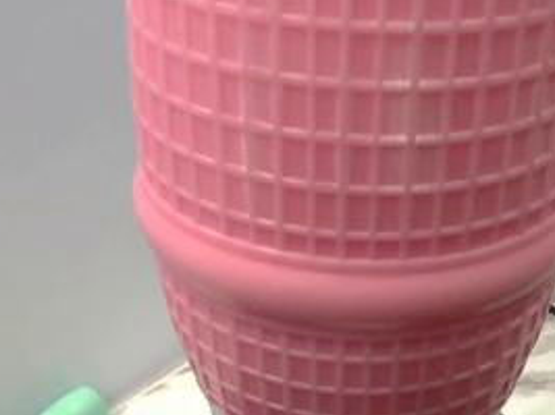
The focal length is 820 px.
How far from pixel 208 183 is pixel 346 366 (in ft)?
0.068

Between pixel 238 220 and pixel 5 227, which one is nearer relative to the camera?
pixel 238 220

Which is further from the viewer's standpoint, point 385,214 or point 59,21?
point 59,21

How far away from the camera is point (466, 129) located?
6.5 centimetres

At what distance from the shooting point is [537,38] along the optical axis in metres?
0.065

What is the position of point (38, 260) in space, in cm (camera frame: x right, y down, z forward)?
(-19.6, 4.6, 71.4)

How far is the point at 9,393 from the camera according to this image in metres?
0.725

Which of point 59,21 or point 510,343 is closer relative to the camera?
point 510,343

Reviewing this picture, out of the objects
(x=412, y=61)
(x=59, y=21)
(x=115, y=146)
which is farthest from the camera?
(x=115, y=146)

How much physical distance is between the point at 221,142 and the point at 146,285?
736 mm

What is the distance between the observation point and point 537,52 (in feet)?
0.214

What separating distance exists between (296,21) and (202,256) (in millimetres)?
23

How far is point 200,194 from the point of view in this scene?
0.073 meters

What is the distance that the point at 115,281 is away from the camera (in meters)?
0.768

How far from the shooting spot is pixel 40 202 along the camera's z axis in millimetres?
700

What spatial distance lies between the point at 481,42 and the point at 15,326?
27.59 inches

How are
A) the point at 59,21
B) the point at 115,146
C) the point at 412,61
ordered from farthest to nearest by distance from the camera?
the point at 115,146
the point at 59,21
the point at 412,61

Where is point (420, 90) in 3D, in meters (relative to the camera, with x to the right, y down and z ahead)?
(0.011, -0.009, 0.063)

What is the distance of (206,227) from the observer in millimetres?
74

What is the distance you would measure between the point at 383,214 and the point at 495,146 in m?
0.011

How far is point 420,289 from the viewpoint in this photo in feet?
0.227

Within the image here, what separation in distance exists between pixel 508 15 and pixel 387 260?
0.071 ft

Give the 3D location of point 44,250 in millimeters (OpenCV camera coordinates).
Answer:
(-191, 37, 714)
